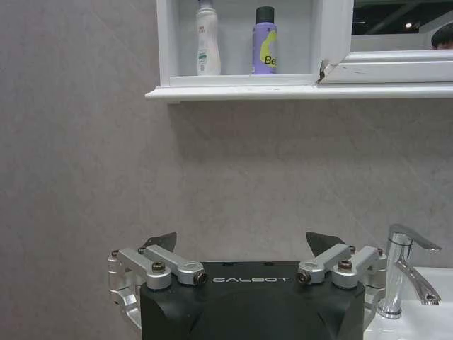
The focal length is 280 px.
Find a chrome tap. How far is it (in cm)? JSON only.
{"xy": [403, 273], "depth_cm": 51.3}
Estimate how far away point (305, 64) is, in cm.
57.0
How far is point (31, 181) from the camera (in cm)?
67.7
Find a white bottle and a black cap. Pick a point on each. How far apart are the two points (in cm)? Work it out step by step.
White bottle: pixel (206, 38), depth ≈ 51.0 cm
Black cap: pixel (265, 15), depth ≈ 49.6 cm
Gap in the image plane ≈ 11.2 cm
Depth gap = 51.0 - 49.6 = 1.4 cm
Distance = √(gap in the image plane² + depth gap²) = √(11.2² + 1.4²) = 11.3 cm
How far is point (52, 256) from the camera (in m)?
0.71
